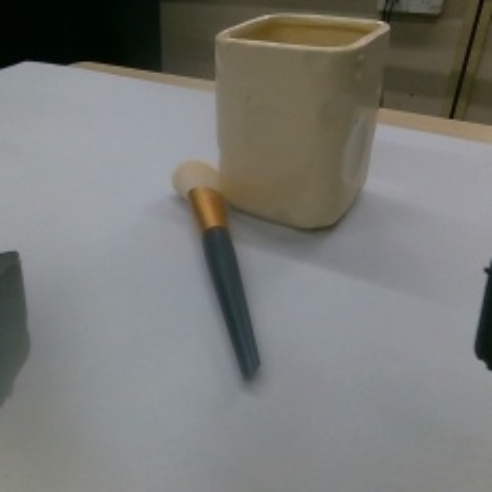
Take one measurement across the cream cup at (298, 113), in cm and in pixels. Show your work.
Real size: about 13.4 cm
Edge pixels: (293, 226), (303, 15)
Size in the image = sqrt((303 - 293)^2 + (226 - 15)^2) = 211 px
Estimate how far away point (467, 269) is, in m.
0.247
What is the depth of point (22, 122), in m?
0.465
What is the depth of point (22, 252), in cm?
28.0
